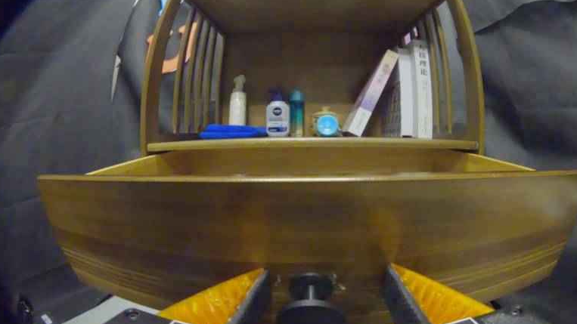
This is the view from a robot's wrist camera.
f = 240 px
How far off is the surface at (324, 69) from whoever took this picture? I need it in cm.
around 62.8 centimeters
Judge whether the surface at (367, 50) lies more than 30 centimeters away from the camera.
yes
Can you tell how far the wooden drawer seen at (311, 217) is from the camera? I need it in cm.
around 12.8 centimeters
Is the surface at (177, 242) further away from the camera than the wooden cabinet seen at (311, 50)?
no
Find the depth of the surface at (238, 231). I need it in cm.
around 13.3 centimeters
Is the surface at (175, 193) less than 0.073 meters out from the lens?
no
